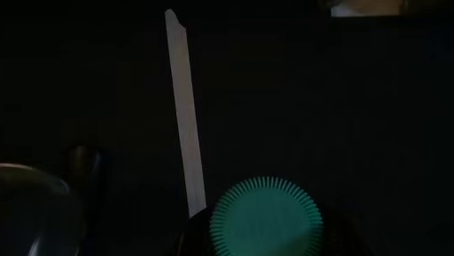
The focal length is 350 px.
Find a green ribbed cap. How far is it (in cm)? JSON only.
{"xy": [267, 223], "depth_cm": 8.3}
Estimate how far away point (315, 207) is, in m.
0.088
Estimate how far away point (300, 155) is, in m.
0.629
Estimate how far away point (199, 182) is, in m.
0.591
